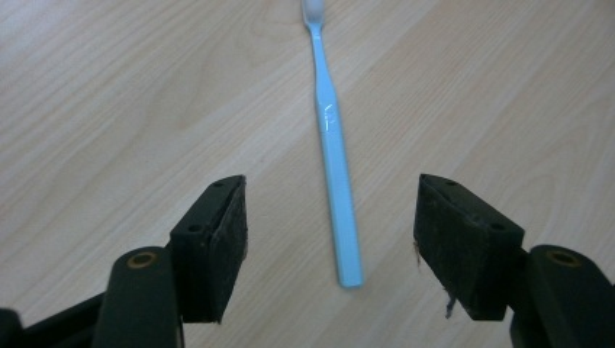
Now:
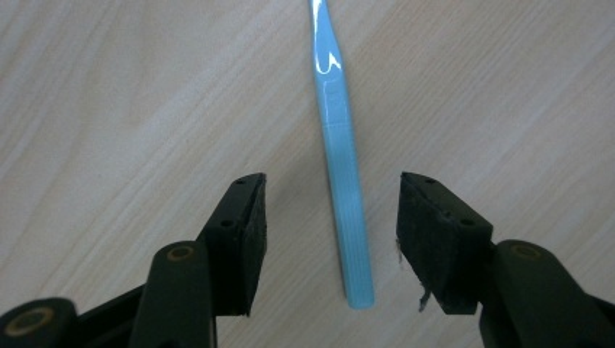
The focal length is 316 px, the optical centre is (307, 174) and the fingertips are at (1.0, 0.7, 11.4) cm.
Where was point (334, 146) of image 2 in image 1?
[329, 149]
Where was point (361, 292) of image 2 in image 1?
[352, 273]
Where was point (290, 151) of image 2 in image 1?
[297, 153]
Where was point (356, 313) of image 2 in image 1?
[348, 300]
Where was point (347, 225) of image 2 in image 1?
[340, 214]
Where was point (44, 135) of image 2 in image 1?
[113, 129]
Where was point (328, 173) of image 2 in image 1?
[325, 171]
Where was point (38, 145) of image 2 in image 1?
[106, 136]
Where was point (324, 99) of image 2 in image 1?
[323, 116]
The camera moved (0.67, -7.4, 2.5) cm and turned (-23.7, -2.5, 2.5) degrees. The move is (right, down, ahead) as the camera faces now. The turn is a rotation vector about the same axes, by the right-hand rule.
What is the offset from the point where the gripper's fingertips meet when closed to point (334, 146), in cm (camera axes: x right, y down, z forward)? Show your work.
Match in image 1: (329, 149)
Lens distortion: small
Corrected for the turn = (329, 149) rotated by (23.7, 2.5, -2.5) degrees = (343, 2)
Parallax in y = 2 - 146 = -144 px
Pixels from centre = 2 - 174 = -172 px
Depth = (focal length · move down - pixels from centre · move ahead) / parallax = (316 · (-7.4) - (-172) · 2.5) / (-144) = (-2338.4 - (-430)) / (-144) = -1908.4 / (-144) = 13.3 cm
Right of the camera = (x - centre x) · depth / focal length = (334 - 307) · 13.3 / 316 = 1.1 cm
Down from the camera = (y - centre y) · depth / focal length = (146 - 174) · 13.3 / 316 = -1.2 cm
Offset = (right, down, depth) - fingertips = (1.1, -1.2, 13.3) - (1.0, 0.7, 11.4) = (0.1, -1.9, 1.9) cm
Would closing now pinch that exact spot? no
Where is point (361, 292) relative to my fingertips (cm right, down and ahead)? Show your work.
Match in image 1: (352, 273)
Lens distortion: small
Corrected for the turn = (352, 273) rotated by (23.7, 2.5, -2.5) degrees = (366, 137)
Parallax in y = 137 - 292 = -155 px
Pixels from centre = 137 - 174 = -37 px
Depth = (focal length · move down - pixels from centre · move ahead) / parallax = (316 · (-7.4) - (-37) · 2.5) / (-155) = (-2338.4 - (-92.5)) / (-155) = -2245.9 / (-155) = 14.5 cm
Right of the camera = (x - centre x) · depth / focal length = (361 - 307) · 14.5 / 316 = 2.5 cm
Down from the camera = (y - centre y) · depth / focal length = (292 - 174) · 14.5 / 316 = 5.4 cm
Offset = (right, down, depth) - fingertips = (2.5, 5.4, 14.5) - (1.0, 0.7, 11.4) = (1.5, 4.7, 3.1) cm
Would closing now pinch that exact spot? no
